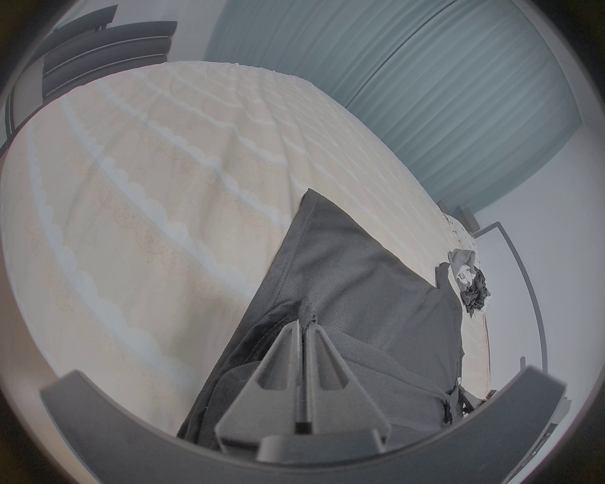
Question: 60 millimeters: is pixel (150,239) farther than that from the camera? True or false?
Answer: True

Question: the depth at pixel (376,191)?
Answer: 365 millimeters

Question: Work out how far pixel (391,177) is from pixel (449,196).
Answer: 1468 millimeters

